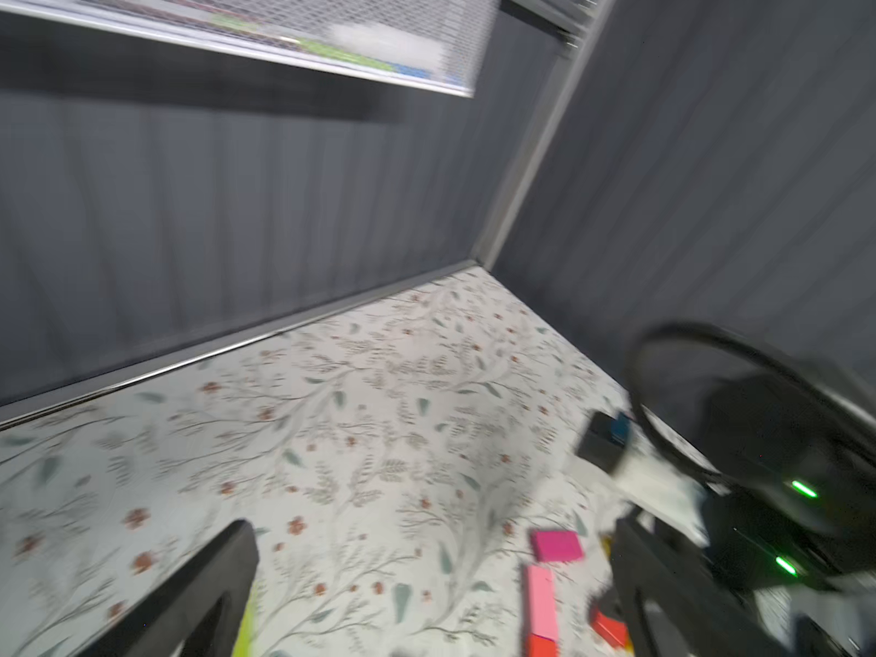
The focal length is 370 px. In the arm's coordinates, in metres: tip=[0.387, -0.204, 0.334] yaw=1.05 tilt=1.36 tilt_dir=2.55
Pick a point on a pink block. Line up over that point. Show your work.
Pink block: at (557, 546)
Going straight down, the gripper lands: below the image
Gap right in the image ≈ 0.248 m
Gap up in the image ≈ 0.140 m
Image right, in the arm's axes = (cos(yaw), sin(yaw)) = (cos(1.05), sin(1.05)) = (0.498, 0.867)
Image up, in the arm's axes = (-sin(yaw), cos(yaw)) = (-0.867, 0.498)
Move = gap right * image right + gap up * image up = 0.248 * (0.498, 0.867) + 0.140 * (-0.867, 0.498) = (0.002, 0.285) m
Goal = tip + move = (0.387, -0.204) + (0.002, 0.285) = (0.389, 0.081) m
Length of the move = sqrt(0.002^2 + 0.285^2) = 0.285 m
Lined up already (within 0.02 m)? 0.285 >= 0.02, so no
